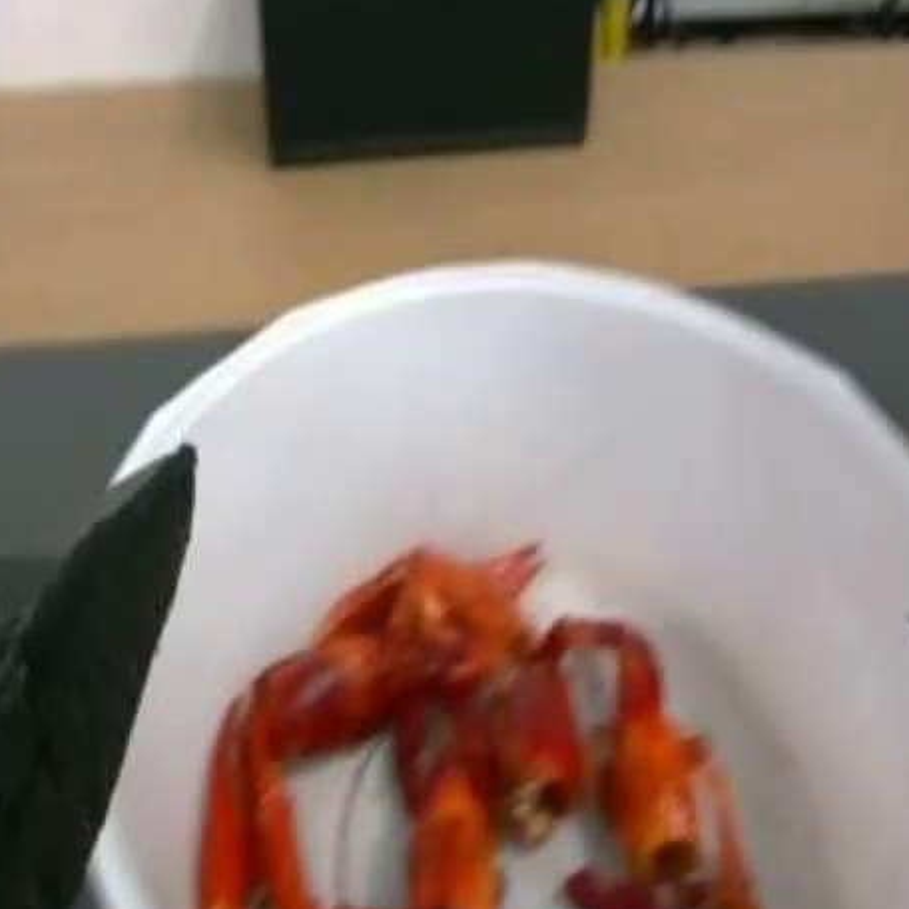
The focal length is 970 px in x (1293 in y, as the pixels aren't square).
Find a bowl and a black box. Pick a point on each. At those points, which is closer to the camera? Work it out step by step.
Bowl: at (718, 493), depth: about 31.5 cm
Black box: at (411, 40), depth: about 57.6 cm
Comparison: 31.5 < 57.6
Closer: bowl
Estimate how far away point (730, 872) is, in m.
0.276
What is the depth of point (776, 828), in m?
0.292
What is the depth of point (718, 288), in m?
0.525
